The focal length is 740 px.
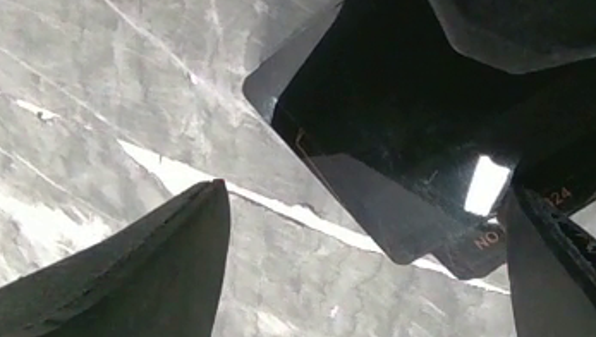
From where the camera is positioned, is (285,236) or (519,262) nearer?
(519,262)

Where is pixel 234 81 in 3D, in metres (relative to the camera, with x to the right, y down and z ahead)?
(-0.014, -0.020, 0.169)

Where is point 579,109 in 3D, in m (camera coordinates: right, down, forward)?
(0.053, -0.011, 0.134)

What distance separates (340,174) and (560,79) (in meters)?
0.050

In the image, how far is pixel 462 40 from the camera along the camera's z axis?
91 millimetres

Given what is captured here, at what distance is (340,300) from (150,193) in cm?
5.5

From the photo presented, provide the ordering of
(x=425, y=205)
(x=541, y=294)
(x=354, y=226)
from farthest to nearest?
(x=354, y=226)
(x=425, y=205)
(x=541, y=294)

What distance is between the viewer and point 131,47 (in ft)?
0.575

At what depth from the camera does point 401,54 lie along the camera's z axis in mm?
142

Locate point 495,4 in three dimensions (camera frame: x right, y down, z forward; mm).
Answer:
(22, -18, 81)

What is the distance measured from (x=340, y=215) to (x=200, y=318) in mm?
53

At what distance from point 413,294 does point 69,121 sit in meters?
0.096

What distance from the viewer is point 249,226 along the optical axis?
0.620ft

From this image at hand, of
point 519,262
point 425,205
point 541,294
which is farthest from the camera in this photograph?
point 425,205

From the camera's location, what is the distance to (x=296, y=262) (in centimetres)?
18.9

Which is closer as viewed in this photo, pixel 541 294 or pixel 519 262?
pixel 541 294

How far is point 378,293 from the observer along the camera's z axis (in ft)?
0.604

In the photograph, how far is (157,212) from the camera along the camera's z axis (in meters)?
0.127

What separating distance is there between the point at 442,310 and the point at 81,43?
4.20 inches

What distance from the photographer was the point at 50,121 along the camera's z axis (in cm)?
19.6

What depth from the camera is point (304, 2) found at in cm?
15.3

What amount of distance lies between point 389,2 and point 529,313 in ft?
0.205

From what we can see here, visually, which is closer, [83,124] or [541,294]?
[541,294]
